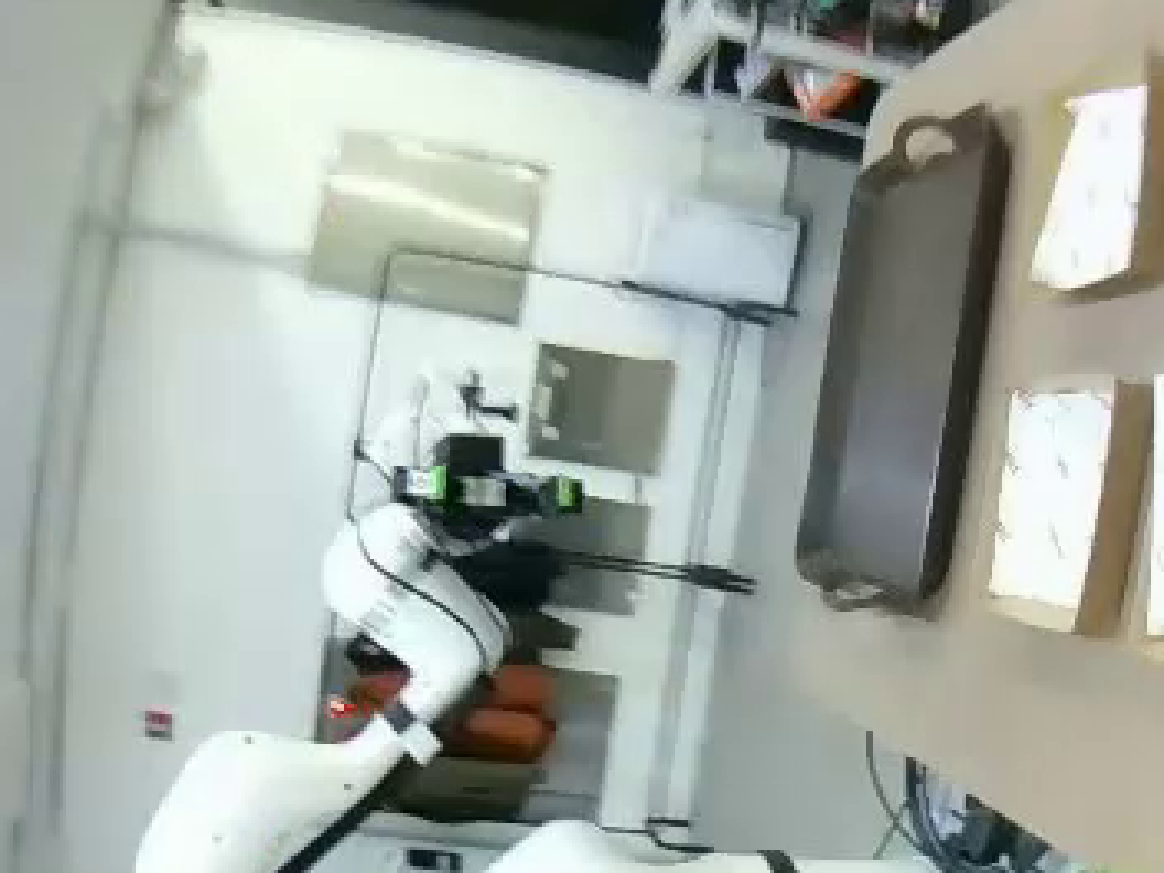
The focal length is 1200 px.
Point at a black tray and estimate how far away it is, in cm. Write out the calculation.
Pixel: (924, 216)
Opposite edges: (865, 604), (941, 121)
Span in pixels = sqrt((941 - 865)^2 + (604 - 121)^2) = 489 px
Real span: about 41.2 cm
Distance from the camera = focal length * real span / span in pixels = 1200 * 41.2 / 489 = 101.1 cm
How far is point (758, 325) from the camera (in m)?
4.527
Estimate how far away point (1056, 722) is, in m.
0.689
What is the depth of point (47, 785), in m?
3.738
